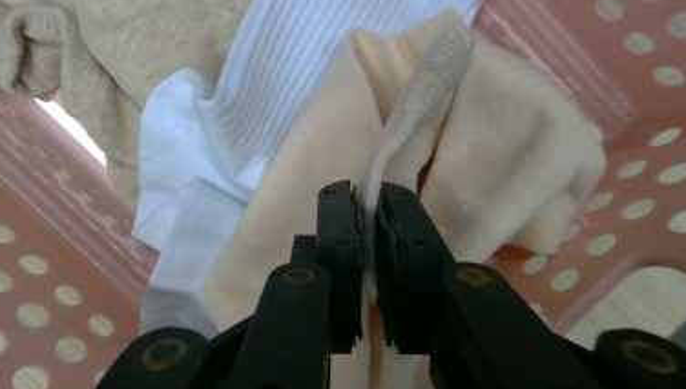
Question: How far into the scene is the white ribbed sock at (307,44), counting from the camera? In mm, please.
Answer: 128 millimeters

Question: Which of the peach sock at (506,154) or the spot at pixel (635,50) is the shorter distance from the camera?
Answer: the peach sock at (506,154)

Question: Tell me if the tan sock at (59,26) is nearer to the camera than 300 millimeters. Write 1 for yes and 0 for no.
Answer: 1

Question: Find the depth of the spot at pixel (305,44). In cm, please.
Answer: 12.8 centimeters

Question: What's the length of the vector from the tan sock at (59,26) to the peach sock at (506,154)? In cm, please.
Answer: 14.2 centimeters

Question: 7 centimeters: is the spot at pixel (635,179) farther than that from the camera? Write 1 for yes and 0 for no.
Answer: 1

